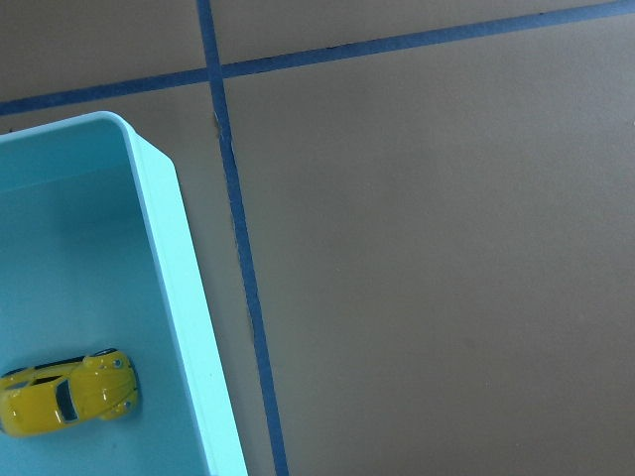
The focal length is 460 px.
Input: Can you tell how far the surface at (410, 446) is from the camera?
(1) 18.9 centimetres
(2) 36.3 centimetres
Output: (2)
Input: Estimate how far from the lens the surface at (494, 70) is.
(1) 10.7 centimetres
(2) 19.3 centimetres
(3) 35.0 centimetres
(4) 63.3 centimetres
Output: (3)
Input: Can you measure the surface at (494, 70) to the surface at (330, 416)?
(1) 16.4 centimetres
(2) 9.1 centimetres
(3) 5.0 centimetres
(4) 29.7 centimetres
Output: (4)
Input: What's the distance to the surface at (381, 212) from the camera position?
(1) 50.2 centimetres
(2) 35.5 centimetres
Output: (2)
Input: what is distance of the surface at (574, 36) to the camera
(1) 34.9 centimetres
(2) 22.2 centimetres
Output: (1)
